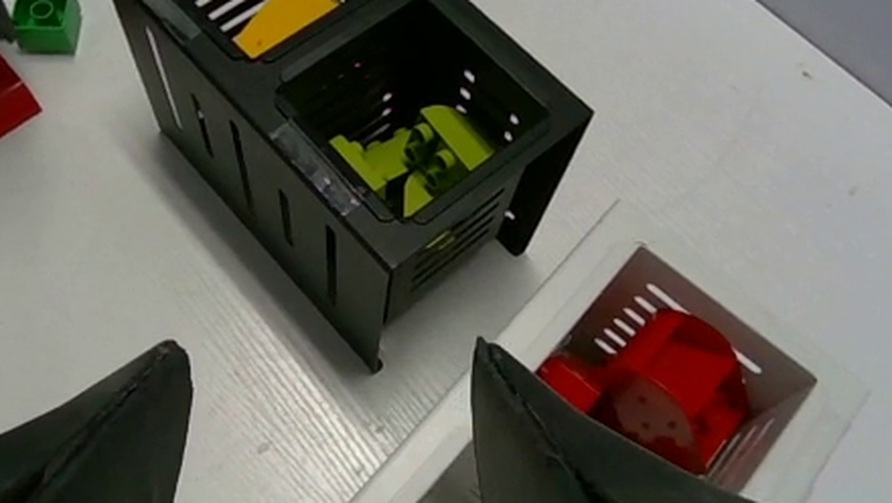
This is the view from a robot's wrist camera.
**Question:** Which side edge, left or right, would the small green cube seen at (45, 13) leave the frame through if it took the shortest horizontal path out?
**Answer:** left

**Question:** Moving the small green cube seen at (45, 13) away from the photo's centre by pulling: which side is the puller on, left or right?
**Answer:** left

